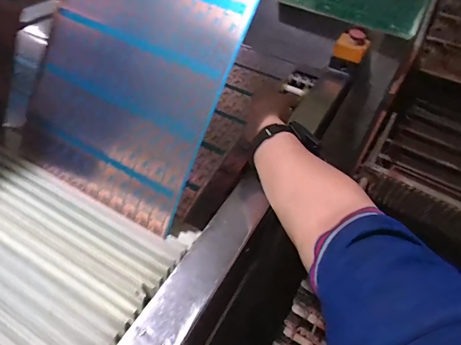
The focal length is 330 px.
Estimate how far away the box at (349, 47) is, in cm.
82.5
